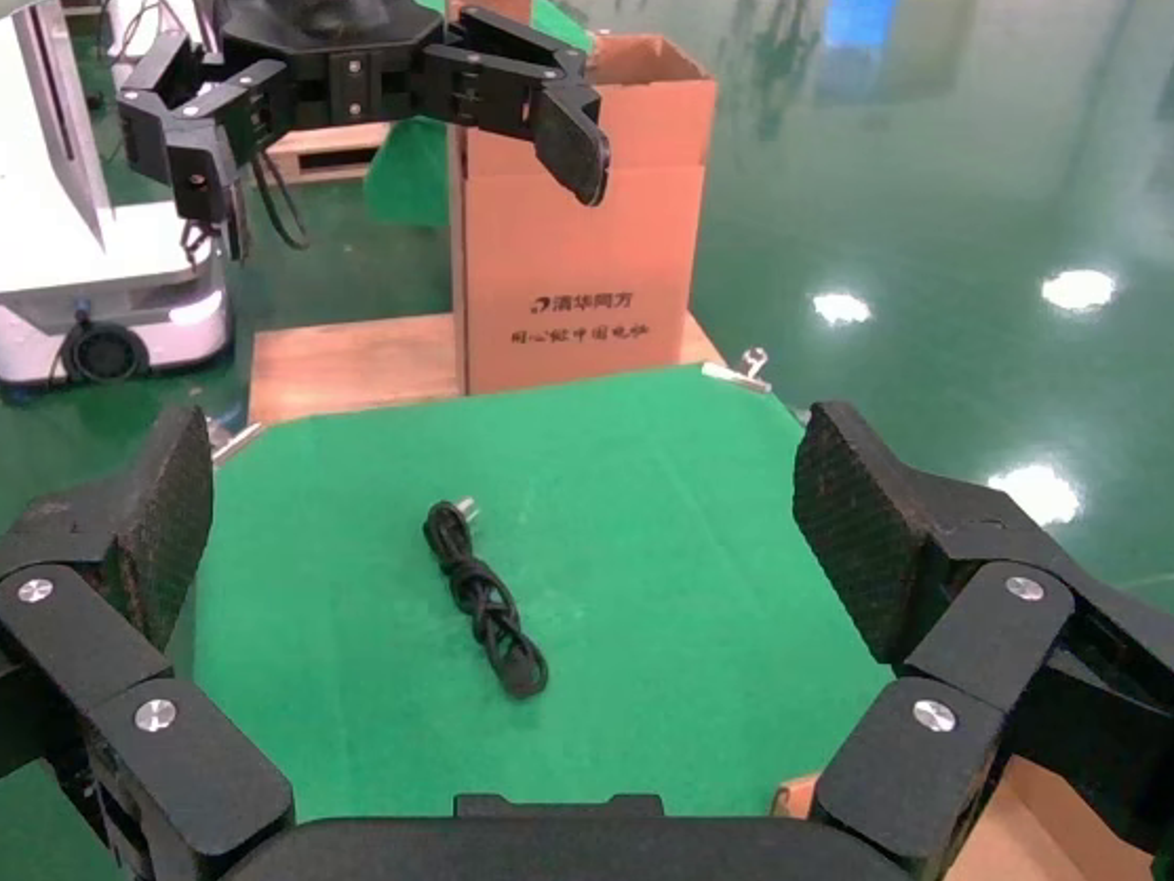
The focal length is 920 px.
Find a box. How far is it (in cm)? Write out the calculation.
Position in the image: (572, 270)
Endpoints: (453, 217), (697, 210)
Apparent span = sqrt((697 - 453)^2 + (217 - 210)^2) = 244 px
Physical span: about 39.8 cm
Depth = focal length * physical span / apparent span = 920 * 39.8 / 244 = 150.1 cm
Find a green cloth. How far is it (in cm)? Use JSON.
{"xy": [620, 471], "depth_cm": 86.0}
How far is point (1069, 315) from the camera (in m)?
2.07
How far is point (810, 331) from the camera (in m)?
2.05
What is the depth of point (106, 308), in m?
2.10
